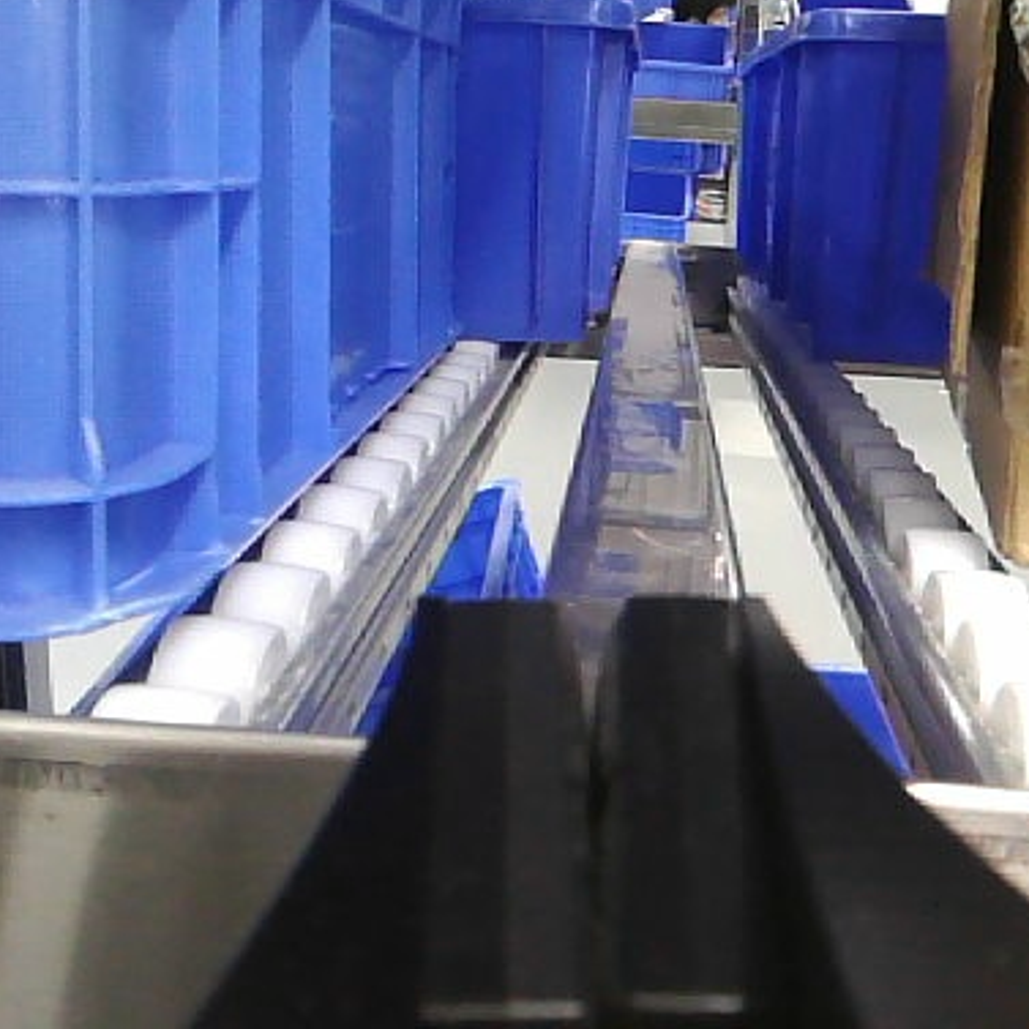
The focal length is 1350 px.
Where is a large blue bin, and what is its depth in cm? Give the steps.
Position in the image: (842, 99)
Endpoints: (843, 12), (843, 358)
Span in pixels = 358 - 12 = 346 px
Physical span ≈ 17.3 cm
Distance from the camera = focal length × physical span / span in pixels = 1350 × 17.3 / 346 = 67.5 cm
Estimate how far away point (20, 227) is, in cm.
25.4
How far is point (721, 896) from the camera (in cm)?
7.9
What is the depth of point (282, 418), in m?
0.378
